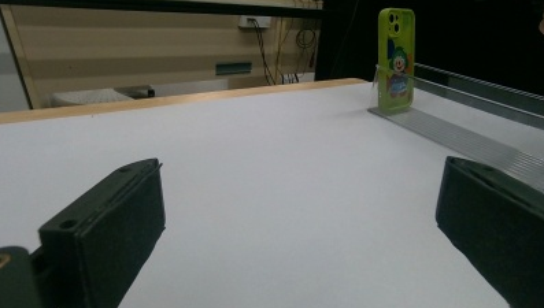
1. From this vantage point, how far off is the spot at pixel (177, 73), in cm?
Its depth is about 146.1cm.
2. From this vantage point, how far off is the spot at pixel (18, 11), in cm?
Its depth is about 103.8cm.
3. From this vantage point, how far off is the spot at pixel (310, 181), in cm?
Its depth is about 28.8cm.
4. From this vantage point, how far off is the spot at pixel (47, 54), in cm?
Its depth is about 114.3cm.
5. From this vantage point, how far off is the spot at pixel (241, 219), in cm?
Its depth is about 23.3cm.
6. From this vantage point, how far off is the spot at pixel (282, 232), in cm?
Its depth is about 22.5cm.
